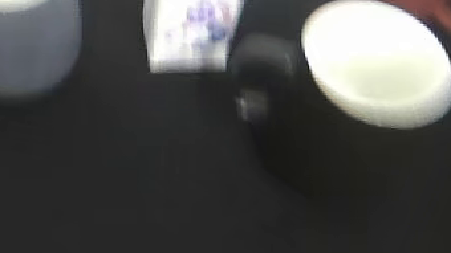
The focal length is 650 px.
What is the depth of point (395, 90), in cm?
36.4
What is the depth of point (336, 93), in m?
0.35
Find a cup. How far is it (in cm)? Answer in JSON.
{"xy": [362, 86], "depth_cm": 36.5}
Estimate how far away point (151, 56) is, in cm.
45.3
